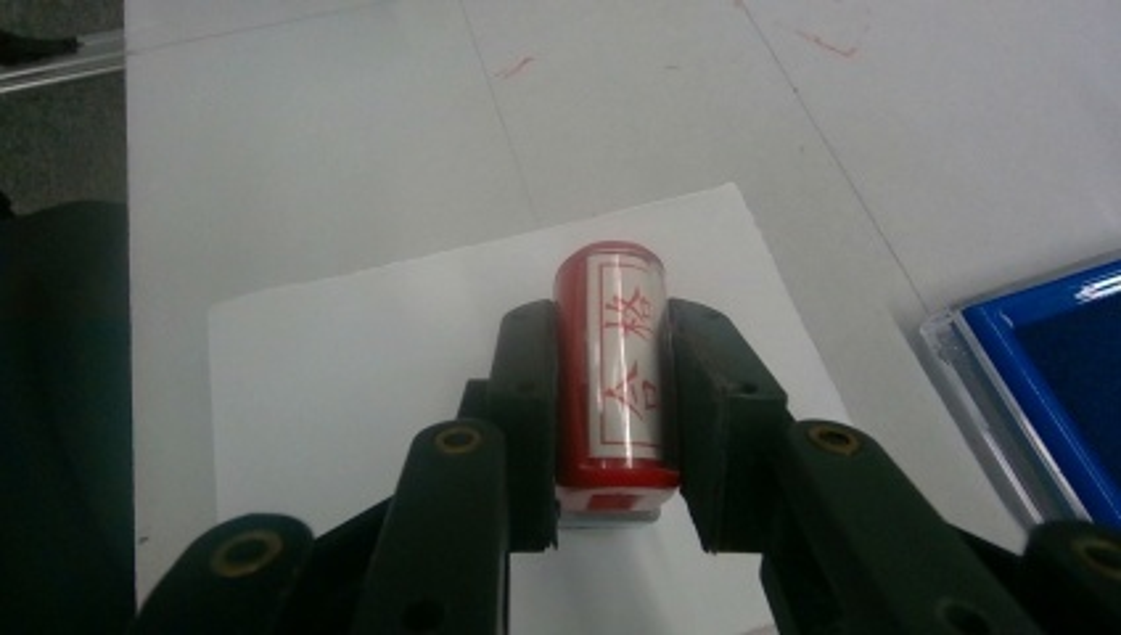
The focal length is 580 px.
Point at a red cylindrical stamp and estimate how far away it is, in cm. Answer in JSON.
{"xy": [617, 474], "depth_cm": 8.4}
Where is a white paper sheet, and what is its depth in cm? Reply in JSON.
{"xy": [347, 353], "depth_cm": 14.1}
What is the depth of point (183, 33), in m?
0.183
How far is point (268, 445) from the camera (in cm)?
13.3
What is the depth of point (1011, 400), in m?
0.127
